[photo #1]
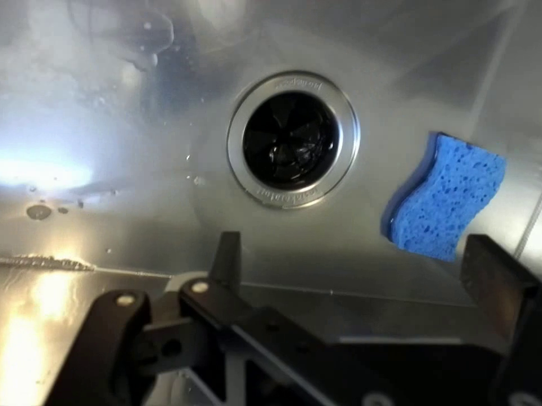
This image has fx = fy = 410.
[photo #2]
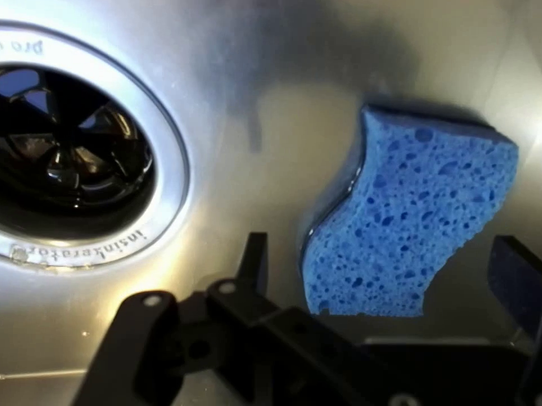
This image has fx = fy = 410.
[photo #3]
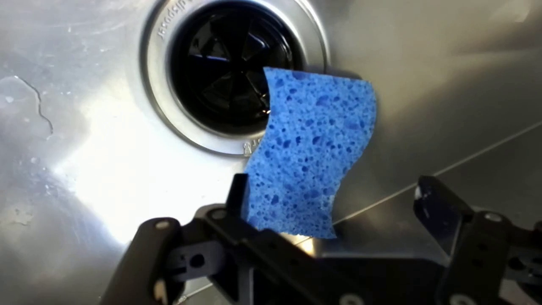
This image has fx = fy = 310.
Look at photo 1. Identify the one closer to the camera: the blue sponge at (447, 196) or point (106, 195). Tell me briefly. Point (106, 195).
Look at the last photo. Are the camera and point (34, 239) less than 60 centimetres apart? yes
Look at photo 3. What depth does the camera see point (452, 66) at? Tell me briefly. Looks like 20.3 centimetres.
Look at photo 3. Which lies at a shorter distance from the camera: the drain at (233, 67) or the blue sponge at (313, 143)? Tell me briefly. The blue sponge, it seems.
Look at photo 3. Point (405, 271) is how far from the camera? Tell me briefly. About 9.0 centimetres from the camera.
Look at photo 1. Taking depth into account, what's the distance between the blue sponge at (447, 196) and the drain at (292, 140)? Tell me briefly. About 15.5 centimetres.
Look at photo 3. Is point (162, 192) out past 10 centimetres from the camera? yes
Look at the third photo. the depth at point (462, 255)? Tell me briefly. Depth: 8.8 centimetres.
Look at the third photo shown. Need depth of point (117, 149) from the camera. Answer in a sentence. The depth is 21.6 centimetres.
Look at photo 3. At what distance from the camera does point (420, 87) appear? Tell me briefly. Around 20.8 centimetres.
